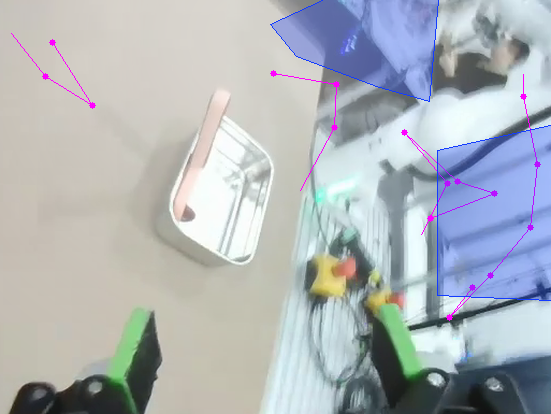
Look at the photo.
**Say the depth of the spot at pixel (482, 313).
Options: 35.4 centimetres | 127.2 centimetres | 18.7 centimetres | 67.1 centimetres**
67.1 centimetres

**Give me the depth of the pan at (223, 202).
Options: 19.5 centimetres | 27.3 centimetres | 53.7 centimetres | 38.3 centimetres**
53.7 centimetres

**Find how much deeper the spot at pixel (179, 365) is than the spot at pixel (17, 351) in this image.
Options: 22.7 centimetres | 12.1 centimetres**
12.1 centimetres

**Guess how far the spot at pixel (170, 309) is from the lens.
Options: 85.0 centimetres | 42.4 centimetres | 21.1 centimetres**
42.4 centimetres

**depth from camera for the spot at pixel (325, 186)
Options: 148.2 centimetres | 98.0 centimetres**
98.0 centimetres

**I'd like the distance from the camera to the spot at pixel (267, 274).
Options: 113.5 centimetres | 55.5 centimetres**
55.5 centimetres

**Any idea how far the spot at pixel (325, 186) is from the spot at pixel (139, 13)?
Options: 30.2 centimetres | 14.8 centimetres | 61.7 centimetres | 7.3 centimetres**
61.7 centimetres

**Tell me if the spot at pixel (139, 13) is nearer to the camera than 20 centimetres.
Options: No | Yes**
No

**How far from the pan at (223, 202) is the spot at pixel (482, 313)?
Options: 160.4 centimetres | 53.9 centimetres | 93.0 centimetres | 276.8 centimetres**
53.9 centimetres

